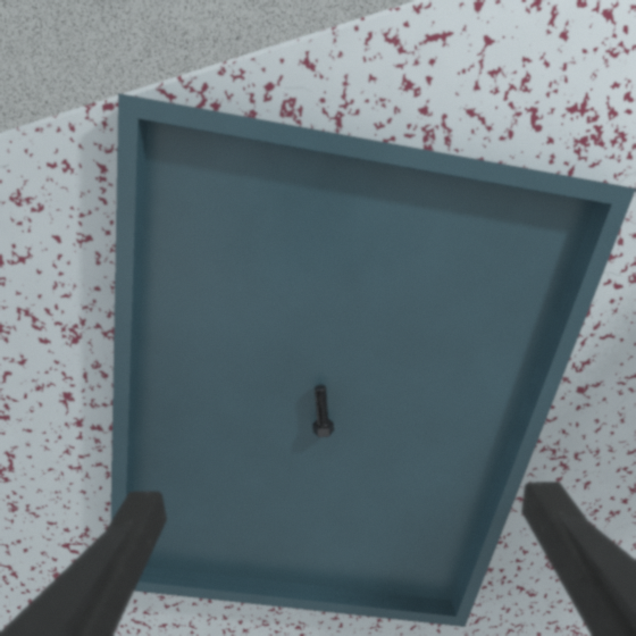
Question: What distance is the tray seen at x=356, y=312 from the camera at?
(1) 20.8 centimetres
(2) 40.0 centimetres
Answer: (1)

Question: closest to cam between pixel x=453, y=546 and the bolt seen at x=321, y=412?
(1) the bolt seen at x=321, y=412
(2) pixel x=453, y=546
Answer: (1)

Question: Estimate, in the real 3D scene, the distance from the bolt seen at x=321, y=412 to the tray seen at x=356, y=312.
(1) 13.4 centimetres
(2) 8.3 centimetres
(3) 21.6 centimetres
(4) 5.2 centimetres
Answer: (4)

Question: Give me the depth of pixel x=57, y=484.
(1) 24.2 centimetres
(2) 12.5 centimetres
Answer: (1)

Question: How far is pixel x=385, y=634 from where the picture was taken?
(1) 49.6 centimetres
(2) 86.8 centimetres
(3) 28.4 centimetres
Answer: (3)

